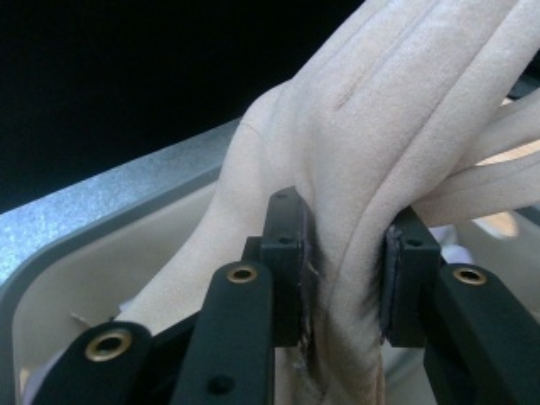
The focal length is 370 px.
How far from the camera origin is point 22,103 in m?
0.881

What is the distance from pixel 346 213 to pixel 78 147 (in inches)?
41.81

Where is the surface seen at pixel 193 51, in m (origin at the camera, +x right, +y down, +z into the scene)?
(-0.191, -0.382, 0.941)

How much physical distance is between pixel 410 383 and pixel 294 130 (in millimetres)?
181

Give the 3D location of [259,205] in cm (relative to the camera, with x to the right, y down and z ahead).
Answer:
(-0.3, 0.1, 10.6)

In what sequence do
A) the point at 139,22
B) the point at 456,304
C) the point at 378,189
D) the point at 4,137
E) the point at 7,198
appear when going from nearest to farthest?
the point at 456,304
the point at 378,189
the point at 139,22
the point at 4,137
the point at 7,198

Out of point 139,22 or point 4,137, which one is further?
point 4,137

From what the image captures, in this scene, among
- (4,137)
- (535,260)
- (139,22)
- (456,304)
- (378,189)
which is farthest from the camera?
(4,137)

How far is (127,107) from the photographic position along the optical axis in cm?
97.1

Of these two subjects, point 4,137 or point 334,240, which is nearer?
point 334,240

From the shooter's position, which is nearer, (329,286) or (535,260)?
(329,286)

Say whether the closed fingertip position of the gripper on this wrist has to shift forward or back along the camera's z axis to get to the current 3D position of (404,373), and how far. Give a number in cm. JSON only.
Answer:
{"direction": "forward", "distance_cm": 9.4}

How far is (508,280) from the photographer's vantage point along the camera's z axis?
21.4cm

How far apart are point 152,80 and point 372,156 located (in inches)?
38.22

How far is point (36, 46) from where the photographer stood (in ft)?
2.685

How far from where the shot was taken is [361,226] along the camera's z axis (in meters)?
0.084

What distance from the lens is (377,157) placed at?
0.081 meters

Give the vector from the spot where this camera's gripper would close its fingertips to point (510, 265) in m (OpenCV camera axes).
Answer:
(0.126, 0.031, 0.097)

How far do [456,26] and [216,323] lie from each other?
3.04 inches

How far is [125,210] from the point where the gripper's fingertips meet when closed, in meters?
0.161

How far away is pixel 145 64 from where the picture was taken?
91.9 centimetres

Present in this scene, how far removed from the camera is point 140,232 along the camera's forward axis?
242mm

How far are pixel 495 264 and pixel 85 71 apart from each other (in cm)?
93.9

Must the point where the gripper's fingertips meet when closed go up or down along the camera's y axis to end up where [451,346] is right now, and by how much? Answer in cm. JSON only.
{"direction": "down", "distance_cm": 1.9}

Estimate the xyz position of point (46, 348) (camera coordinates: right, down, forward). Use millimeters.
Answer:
(-124, 81, 213)

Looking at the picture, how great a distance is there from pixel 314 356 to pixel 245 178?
2.06 inches

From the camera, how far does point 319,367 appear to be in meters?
0.097
